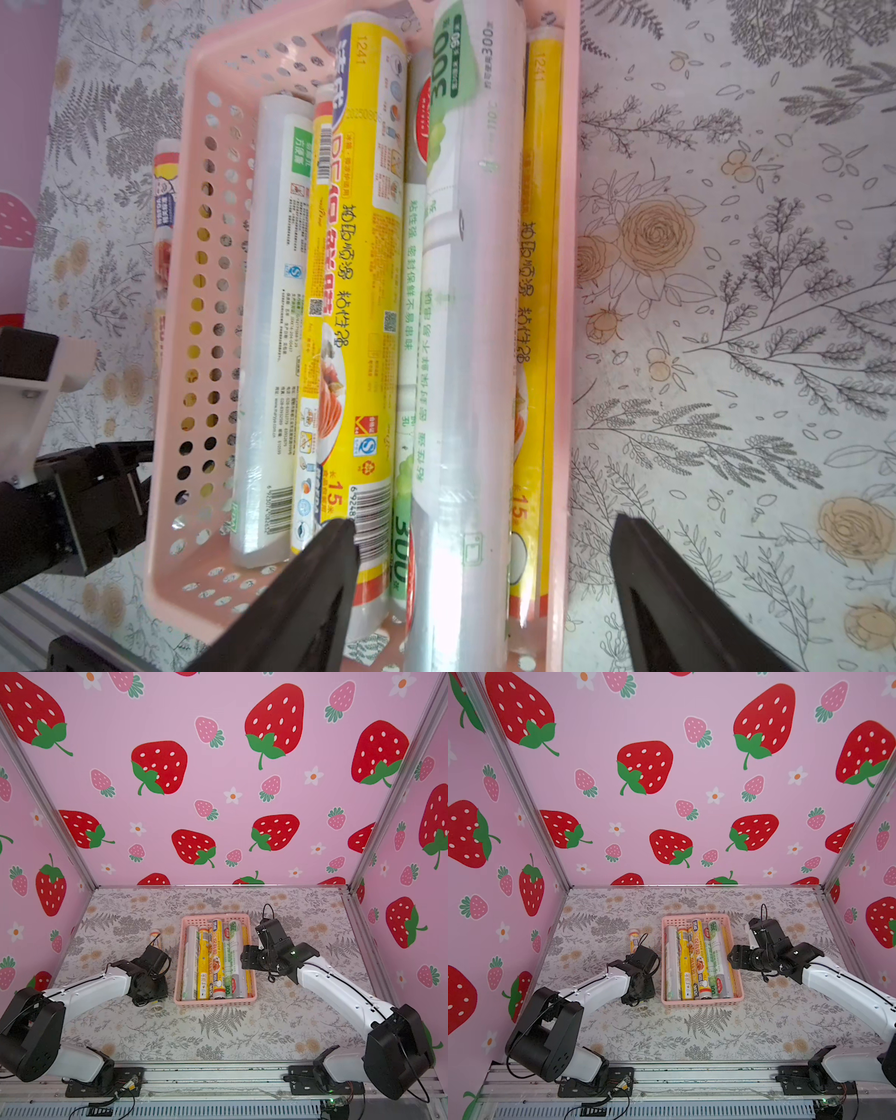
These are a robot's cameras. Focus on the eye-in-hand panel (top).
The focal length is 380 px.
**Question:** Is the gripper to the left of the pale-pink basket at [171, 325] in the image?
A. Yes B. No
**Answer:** B.

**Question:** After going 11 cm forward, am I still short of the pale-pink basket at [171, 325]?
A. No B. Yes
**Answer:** B.

